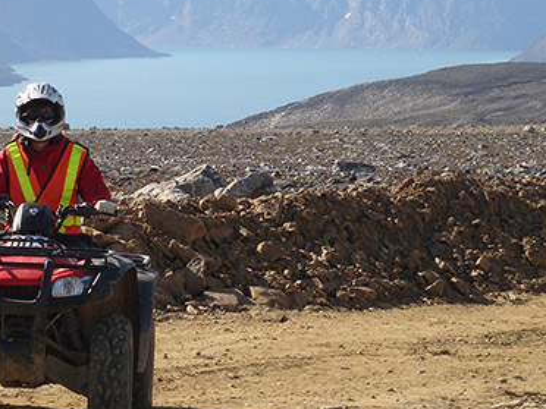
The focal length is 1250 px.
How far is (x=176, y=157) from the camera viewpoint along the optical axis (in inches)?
1482

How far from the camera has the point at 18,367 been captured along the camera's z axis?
6612mm

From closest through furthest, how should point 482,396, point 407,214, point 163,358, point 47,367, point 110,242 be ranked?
point 47,367 → point 482,396 → point 163,358 → point 110,242 → point 407,214

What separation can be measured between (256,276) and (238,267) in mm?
228

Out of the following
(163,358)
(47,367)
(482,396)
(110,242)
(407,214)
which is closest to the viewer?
(47,367)

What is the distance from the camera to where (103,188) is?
24.4 ft

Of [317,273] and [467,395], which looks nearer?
[467,395]

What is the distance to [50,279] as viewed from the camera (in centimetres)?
658

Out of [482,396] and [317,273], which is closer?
[482,396]

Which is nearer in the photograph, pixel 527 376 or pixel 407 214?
pixel 527 376

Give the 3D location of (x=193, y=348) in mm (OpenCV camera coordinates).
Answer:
(-684, 1228, 10676)

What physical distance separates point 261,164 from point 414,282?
2049 cm

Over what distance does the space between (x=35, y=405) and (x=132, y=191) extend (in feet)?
62.6

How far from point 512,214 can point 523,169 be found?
16021 mm

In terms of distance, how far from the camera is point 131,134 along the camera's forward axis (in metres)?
51.0

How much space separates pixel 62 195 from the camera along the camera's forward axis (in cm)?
737

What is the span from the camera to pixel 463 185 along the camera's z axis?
15.5m

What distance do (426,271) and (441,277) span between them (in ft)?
0.57

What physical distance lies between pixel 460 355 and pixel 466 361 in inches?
12.6

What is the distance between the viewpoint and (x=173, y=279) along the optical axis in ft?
41.2

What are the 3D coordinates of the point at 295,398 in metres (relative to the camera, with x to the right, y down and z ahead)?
(0.15, 1.33, 8.59)

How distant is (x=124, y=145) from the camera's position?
143 ft

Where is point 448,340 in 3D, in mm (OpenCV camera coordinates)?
(1550, 1206, 11124)
